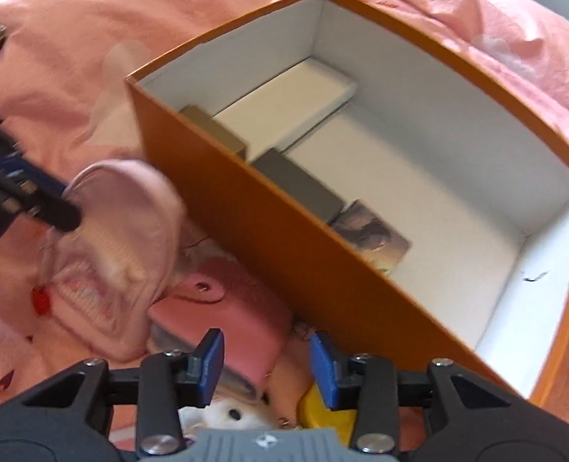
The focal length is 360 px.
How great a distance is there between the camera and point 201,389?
0.084 metres

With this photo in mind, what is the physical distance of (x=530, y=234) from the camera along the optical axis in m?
0.310

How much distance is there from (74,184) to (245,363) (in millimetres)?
140

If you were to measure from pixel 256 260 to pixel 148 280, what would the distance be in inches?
3.05

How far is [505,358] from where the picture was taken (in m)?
0.207

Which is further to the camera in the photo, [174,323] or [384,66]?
[384,66]

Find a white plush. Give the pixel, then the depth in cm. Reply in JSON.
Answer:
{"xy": [233, 416], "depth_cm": 17.2}

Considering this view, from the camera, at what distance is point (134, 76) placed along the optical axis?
0.196 m

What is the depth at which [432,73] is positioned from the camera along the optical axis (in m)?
0.284

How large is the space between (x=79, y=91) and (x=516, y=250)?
41.3cm

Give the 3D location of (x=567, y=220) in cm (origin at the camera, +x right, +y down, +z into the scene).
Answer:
(24.2, -1.3, 24.4)

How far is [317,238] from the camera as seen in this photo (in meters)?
0.170

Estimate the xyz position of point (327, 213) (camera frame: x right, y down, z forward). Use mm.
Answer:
(31, -12, 263)

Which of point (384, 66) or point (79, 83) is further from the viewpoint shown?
point (384, 66)

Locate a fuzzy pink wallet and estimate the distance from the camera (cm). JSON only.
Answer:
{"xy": [225, 312], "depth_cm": 21.6}

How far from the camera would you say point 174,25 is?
293 mm

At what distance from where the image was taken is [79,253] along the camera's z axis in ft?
0.643

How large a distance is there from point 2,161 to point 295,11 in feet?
0.847

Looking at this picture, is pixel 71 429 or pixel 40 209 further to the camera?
pixel 40 209
